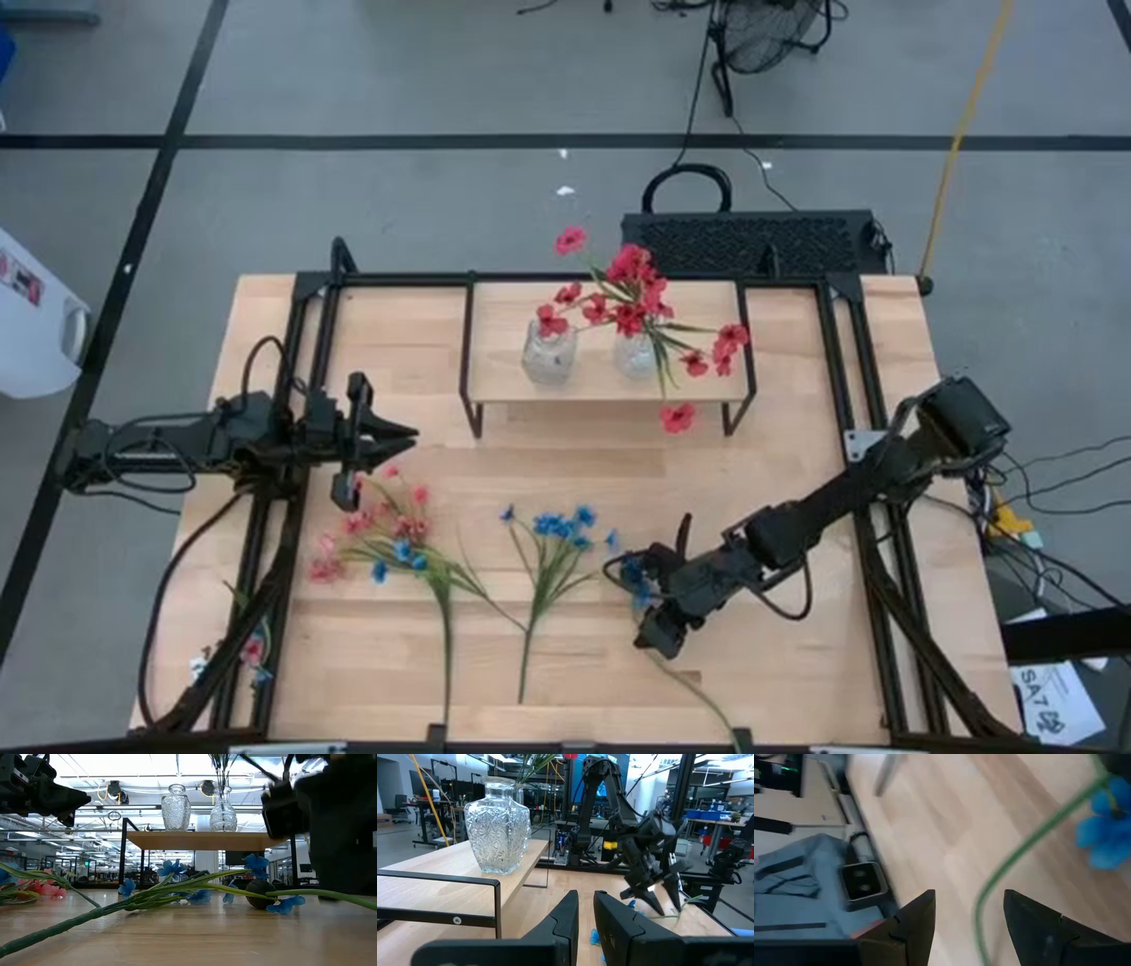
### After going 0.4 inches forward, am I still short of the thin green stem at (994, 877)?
Yep

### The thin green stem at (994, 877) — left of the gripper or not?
Nope

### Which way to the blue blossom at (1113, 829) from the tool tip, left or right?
Right

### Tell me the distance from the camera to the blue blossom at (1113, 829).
3.3 inches

